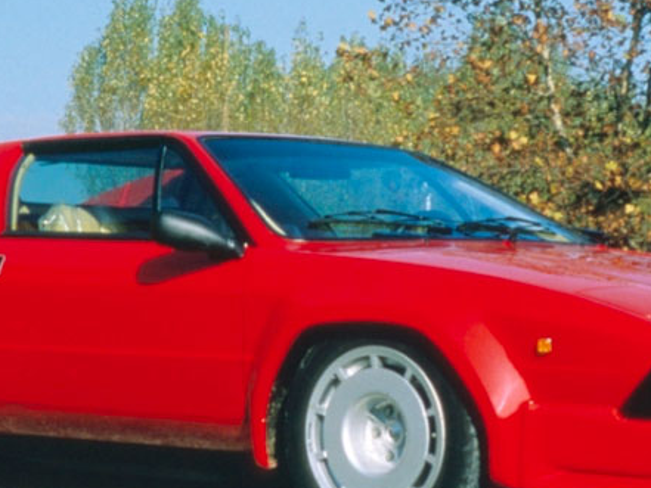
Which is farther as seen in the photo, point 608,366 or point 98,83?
point 98,83

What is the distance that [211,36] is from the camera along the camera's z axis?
3971 cm

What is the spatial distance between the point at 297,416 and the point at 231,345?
0.40 m

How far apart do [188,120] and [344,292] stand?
3276 cm

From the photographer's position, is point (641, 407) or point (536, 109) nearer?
point (641, 407)

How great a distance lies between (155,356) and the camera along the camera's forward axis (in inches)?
270

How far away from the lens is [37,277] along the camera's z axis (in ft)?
23.7

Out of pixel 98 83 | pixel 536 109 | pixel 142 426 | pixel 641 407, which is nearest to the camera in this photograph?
pixel 641 407

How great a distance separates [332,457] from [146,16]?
3429cm

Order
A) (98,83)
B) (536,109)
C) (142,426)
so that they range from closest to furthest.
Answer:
(142,426) → (536,109) → (98,83)

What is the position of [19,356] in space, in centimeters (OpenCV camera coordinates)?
(-121, 44, 727)

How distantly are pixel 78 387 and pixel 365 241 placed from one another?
1.28m

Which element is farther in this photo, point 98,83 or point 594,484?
point 98,83

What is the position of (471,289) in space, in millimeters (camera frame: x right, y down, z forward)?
(480, 150, 6032)

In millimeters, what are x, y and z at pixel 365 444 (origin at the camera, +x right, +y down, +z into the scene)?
(137, 687, 6313)

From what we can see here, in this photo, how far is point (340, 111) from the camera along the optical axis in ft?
128

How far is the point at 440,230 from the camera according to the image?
704 centimetres

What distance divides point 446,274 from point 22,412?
209cm

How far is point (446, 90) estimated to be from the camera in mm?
24345

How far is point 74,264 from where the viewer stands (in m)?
7.13

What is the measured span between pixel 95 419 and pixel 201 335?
66 cm

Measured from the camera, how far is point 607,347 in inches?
226

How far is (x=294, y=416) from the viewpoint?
21.2ft
